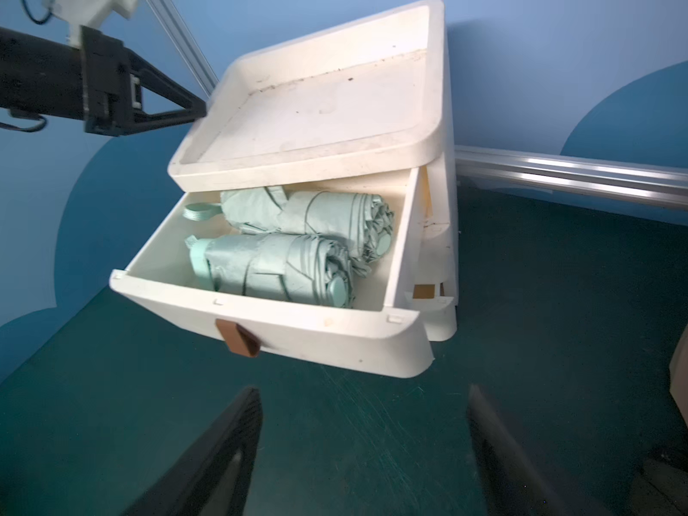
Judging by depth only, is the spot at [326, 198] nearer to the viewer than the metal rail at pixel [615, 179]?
yes
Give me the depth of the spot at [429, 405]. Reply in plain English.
It's roughly 33.1 cm from the lens.
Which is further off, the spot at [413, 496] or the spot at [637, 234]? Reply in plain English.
The spot at [637, 234] is further.
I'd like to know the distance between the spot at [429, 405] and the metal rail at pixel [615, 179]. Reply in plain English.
34.0 cm or so.
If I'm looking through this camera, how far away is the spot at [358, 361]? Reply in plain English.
19.5 cm from the camera.
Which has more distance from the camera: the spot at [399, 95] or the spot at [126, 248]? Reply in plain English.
The spot at [126, 248] lies farther out.
